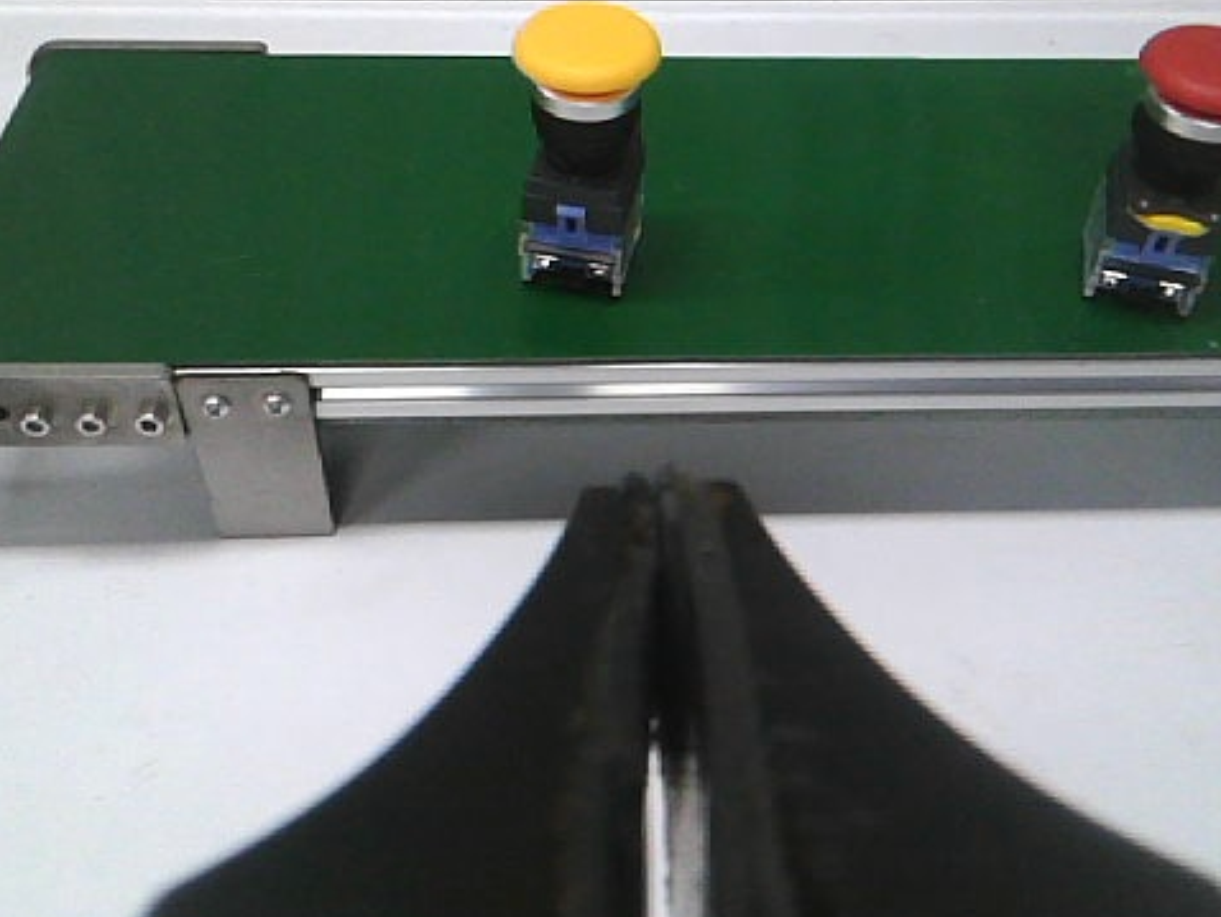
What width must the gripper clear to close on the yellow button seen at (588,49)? 0.037 m
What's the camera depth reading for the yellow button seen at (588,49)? 0.315 m
